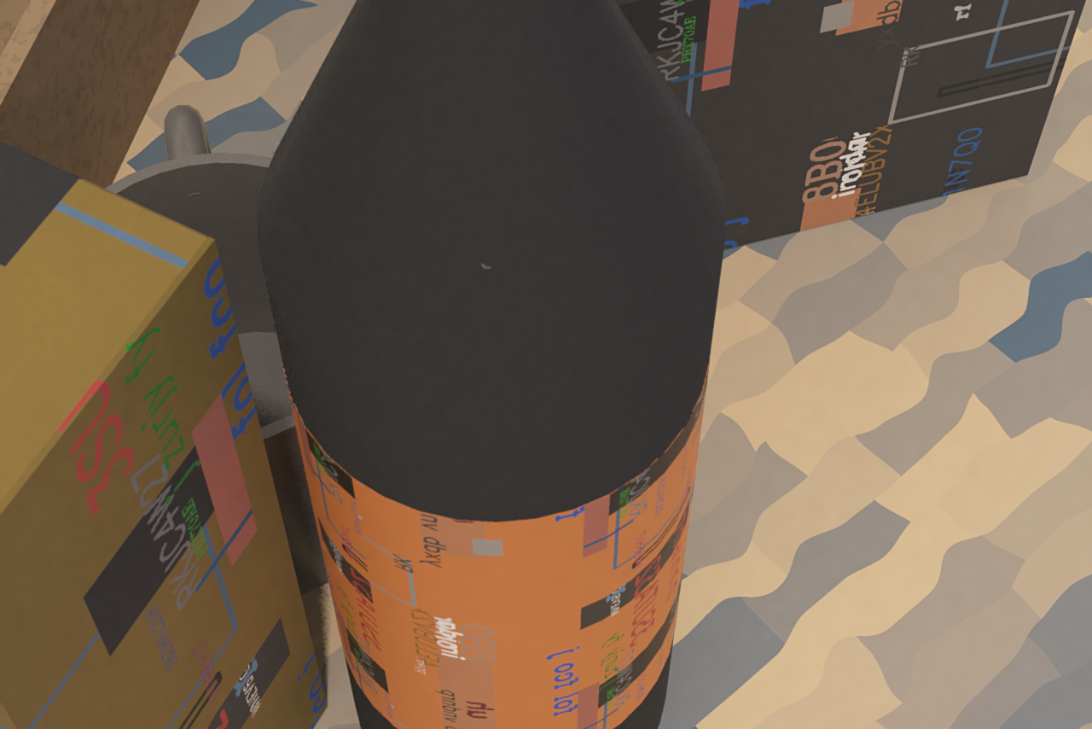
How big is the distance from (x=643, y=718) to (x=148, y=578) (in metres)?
0.140

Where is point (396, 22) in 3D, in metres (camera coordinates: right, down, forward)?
(-0.020, -0.046, 0.264)

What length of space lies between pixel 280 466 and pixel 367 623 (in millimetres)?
60

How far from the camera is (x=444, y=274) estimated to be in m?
0.284

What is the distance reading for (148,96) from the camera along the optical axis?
1.863 ft

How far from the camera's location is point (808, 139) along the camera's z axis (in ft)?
1.673

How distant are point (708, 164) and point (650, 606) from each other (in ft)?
0.353

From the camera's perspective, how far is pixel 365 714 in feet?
1.454

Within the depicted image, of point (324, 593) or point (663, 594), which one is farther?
point (324, 593)

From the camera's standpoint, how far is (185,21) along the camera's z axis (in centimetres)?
58.4

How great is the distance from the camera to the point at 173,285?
0.999 feet

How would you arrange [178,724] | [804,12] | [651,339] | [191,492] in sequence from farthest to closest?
[804,12] > [178,724] > [191,492] > [651,339]

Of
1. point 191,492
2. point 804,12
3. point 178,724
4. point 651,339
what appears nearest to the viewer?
point 651,339

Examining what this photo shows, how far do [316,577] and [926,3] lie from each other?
0.672ft

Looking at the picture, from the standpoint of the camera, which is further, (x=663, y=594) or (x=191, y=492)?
(x=663, y=594)

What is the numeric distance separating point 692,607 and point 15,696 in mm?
210

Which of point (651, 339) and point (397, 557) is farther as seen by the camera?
point (397, 557)

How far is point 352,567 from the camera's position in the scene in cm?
36.7

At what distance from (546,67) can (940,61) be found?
0.835 feet

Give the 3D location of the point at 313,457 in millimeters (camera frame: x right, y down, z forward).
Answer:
(-41, 16, 344)

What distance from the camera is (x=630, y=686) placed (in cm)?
41.2

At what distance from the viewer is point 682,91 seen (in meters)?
0.478

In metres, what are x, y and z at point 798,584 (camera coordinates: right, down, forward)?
(0.063, 0.055, 0.487)
